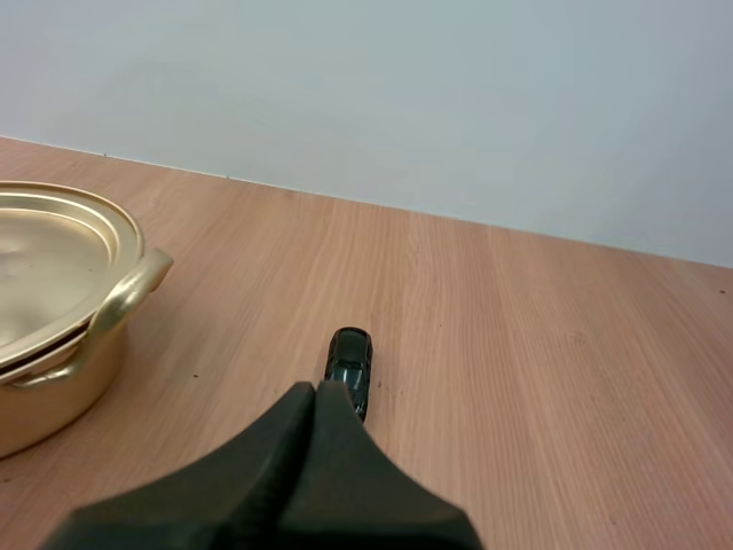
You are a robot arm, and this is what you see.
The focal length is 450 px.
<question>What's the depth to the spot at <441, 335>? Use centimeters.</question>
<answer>~33.1 centimeters</answer>
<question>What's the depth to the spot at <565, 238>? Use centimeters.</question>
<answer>~48.4 centimeters</answer>
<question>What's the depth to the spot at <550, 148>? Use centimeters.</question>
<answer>~42.9 centimeters</answer>
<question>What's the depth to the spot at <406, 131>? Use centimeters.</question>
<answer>~43.4 centimeters</answer>
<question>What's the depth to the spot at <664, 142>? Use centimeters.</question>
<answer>~41.4 centimeters</answer>
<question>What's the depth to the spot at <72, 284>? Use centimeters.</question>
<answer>~21.6 centimeters</answer>
